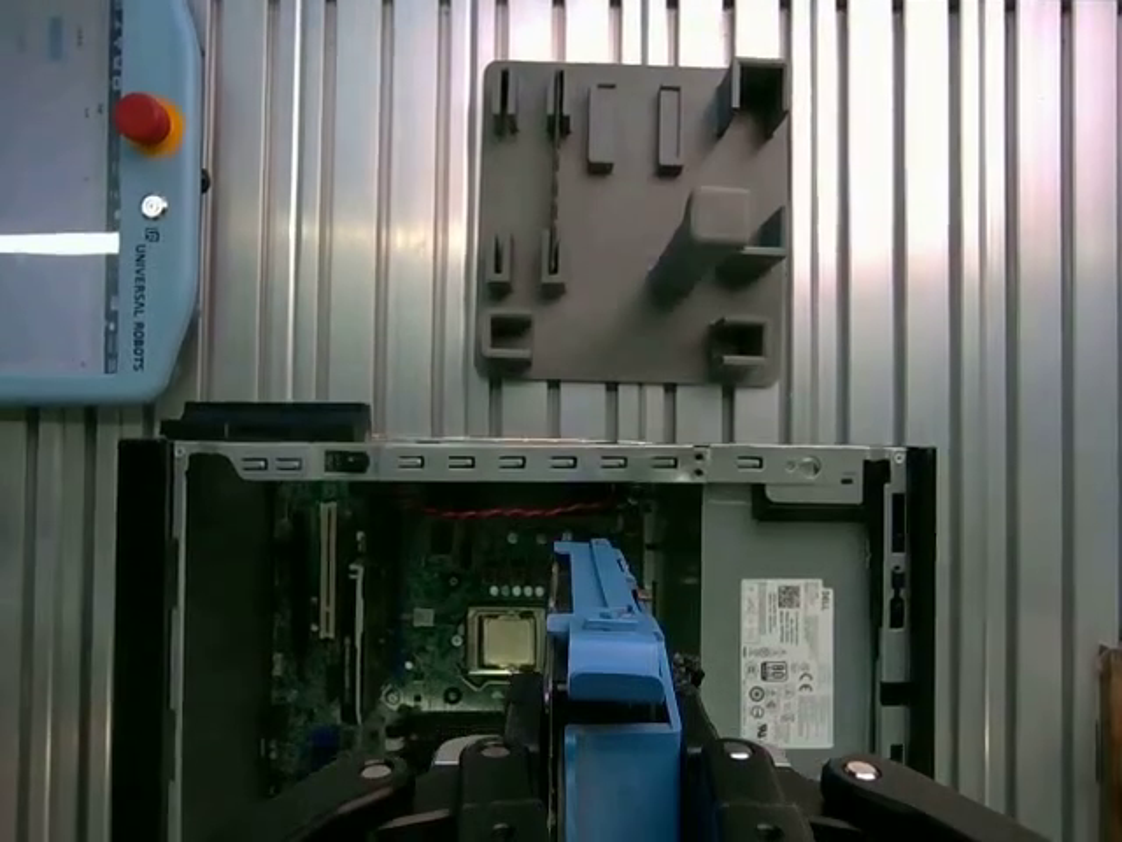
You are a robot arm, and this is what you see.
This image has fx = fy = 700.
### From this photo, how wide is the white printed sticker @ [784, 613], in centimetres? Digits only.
4.1

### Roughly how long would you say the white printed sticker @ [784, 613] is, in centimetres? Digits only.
7.7

